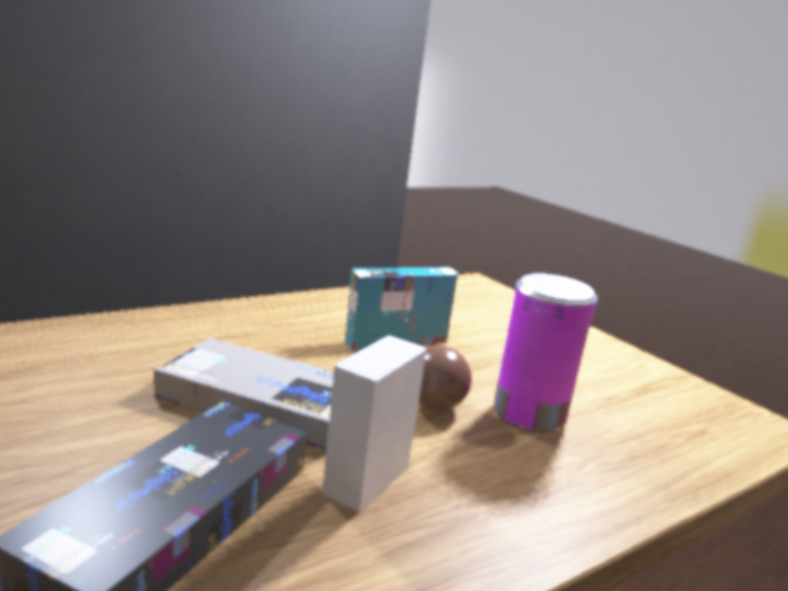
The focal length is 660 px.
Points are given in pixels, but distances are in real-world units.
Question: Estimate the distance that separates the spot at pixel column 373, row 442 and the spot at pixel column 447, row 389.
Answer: about 14 centimetres

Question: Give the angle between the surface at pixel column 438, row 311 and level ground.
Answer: about 90°

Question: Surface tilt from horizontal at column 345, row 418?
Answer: about 90°

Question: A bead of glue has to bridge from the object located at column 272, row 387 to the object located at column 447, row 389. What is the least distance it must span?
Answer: about 3 centimetres

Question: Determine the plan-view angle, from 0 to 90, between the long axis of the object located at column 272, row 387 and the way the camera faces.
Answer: about 72°

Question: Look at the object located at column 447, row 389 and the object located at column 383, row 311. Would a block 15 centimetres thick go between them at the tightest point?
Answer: no

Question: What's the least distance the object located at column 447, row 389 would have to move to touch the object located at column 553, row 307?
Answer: about 2 centimetres

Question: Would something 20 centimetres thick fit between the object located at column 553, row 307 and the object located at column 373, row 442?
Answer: no

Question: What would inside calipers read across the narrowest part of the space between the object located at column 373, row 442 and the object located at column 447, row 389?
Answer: about 7 centimetres

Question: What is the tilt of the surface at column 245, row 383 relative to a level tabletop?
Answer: about 0°

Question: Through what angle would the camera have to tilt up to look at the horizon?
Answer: about 19°

